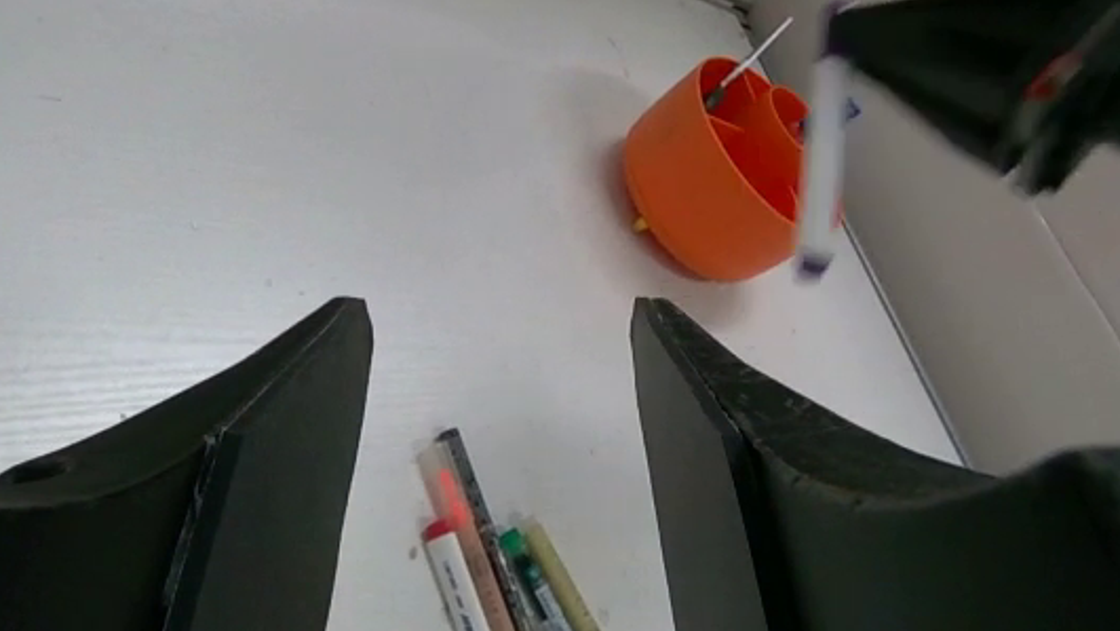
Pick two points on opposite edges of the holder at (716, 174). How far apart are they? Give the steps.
Real size ≈ 15.9 cm
Opposite edges: (699, 277), (721, 57)
Size in the image = √((721 − 699)² + (277 − 57)²) = 221 px
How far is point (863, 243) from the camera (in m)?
0.874
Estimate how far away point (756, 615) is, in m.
0.069
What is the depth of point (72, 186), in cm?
34.4
